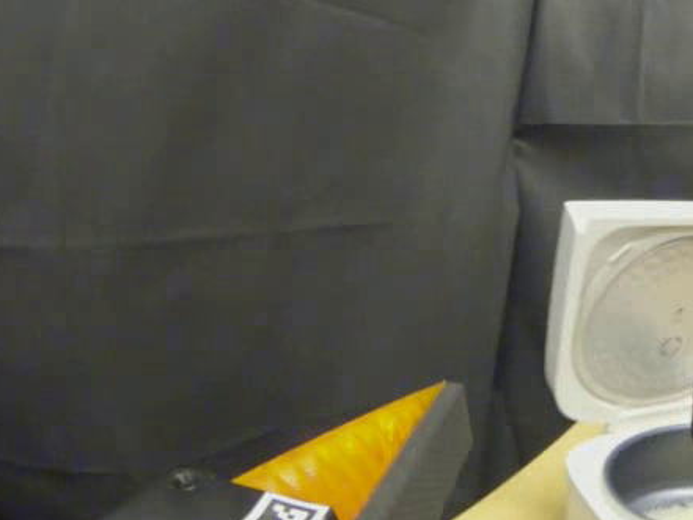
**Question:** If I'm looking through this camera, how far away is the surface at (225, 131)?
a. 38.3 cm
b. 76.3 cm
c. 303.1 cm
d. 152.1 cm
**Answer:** b

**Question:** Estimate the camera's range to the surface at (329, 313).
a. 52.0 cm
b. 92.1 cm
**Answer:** b

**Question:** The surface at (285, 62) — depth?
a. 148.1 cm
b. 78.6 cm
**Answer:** b

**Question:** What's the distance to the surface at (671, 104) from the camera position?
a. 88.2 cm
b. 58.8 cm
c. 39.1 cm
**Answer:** a

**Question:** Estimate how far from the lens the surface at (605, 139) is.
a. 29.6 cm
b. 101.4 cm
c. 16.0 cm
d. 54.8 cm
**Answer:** b

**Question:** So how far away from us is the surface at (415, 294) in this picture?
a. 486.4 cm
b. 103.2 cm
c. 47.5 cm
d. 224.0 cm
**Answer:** b

